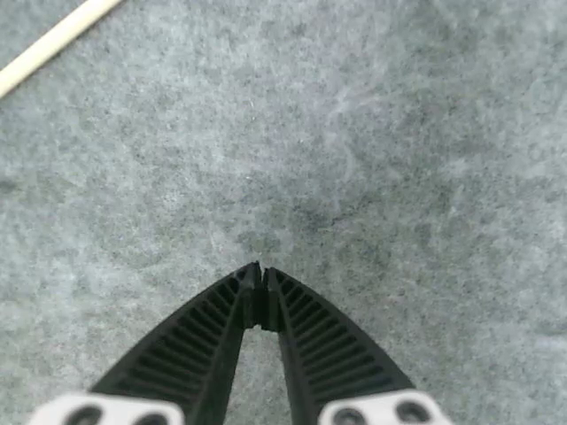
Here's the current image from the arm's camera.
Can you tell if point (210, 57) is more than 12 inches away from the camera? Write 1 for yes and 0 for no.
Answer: 0
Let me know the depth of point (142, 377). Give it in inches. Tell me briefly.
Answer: The z-distance from the camera to point (142, 377) is 3.2 inches.
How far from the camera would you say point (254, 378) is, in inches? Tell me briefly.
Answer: The distance from the camera to point (254, 378) is 5.3 inches.
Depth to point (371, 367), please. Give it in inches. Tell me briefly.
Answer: From where the picture was taken, point (371, 367) is about 3.3 inches away.
